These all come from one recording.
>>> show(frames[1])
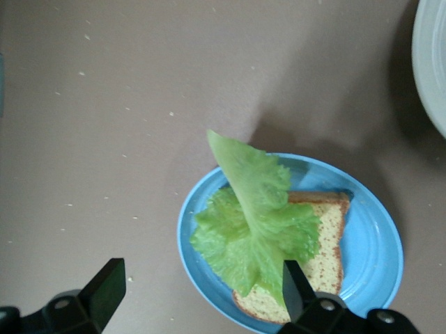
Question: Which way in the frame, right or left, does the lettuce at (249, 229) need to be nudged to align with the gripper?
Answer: left

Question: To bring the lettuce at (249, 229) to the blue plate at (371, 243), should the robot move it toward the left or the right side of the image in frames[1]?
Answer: right

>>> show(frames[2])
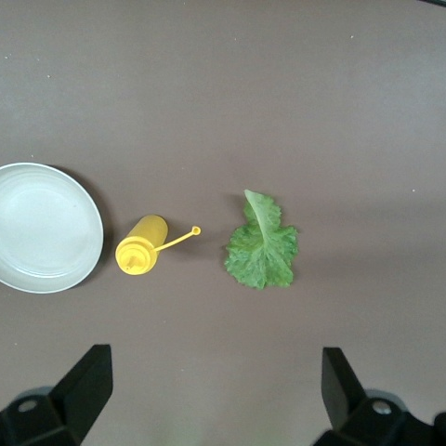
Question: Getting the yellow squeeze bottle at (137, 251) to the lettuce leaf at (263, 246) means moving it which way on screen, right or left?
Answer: right

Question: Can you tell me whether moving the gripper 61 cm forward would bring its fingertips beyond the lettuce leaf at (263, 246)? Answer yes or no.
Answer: yes

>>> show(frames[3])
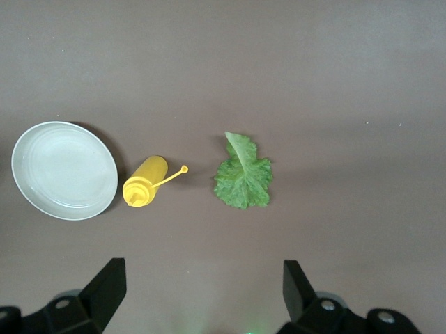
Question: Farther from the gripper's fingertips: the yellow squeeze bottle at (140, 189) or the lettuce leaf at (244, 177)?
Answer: the lettuce leaf

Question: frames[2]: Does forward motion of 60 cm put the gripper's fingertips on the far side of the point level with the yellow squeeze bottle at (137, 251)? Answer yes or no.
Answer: yes

